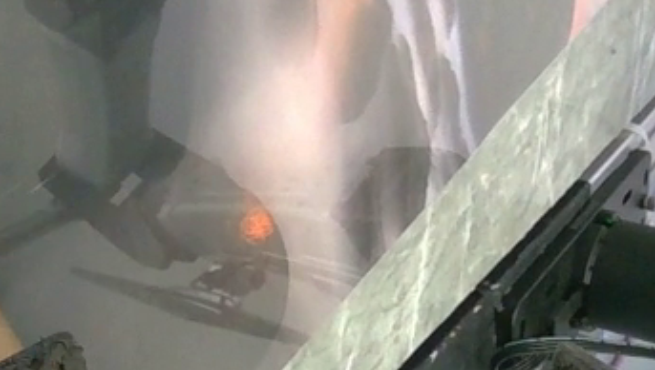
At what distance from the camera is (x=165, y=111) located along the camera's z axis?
0.199m

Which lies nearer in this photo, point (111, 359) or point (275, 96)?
point (111, 359)

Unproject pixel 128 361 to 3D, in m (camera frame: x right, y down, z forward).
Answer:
(-0.049, 0.044, 0.204)

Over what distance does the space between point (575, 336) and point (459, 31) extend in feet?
0.731

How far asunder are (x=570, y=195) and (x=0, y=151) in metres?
0.342

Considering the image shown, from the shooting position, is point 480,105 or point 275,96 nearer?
point 275,96

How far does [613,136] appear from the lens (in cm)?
48.7

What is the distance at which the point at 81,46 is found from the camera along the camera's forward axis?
0.177m

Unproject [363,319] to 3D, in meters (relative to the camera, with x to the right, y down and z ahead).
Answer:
(0.013, 0.049, 0.294)

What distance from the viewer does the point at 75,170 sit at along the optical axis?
18.2cm

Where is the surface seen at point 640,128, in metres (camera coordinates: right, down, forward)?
(0.198, -0.035, 0.521)

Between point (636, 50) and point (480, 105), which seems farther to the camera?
point (636, 50)

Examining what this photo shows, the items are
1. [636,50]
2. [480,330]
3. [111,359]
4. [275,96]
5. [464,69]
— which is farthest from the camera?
[636,50]

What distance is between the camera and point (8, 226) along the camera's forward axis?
172 mm

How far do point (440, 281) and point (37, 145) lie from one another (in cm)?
20.2

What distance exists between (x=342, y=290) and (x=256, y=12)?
0.099 meters

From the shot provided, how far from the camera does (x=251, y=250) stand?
23.3cm

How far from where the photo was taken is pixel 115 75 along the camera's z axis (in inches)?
7.30

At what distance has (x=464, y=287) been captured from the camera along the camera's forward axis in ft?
1.180

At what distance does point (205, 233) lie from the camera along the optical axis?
0.712ft

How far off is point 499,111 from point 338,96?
0.111m

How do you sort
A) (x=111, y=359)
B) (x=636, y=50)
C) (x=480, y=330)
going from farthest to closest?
(x=636, y=50) > (x=480, y=330) > (x=111, y=359)

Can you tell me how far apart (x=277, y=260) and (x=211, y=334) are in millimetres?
31
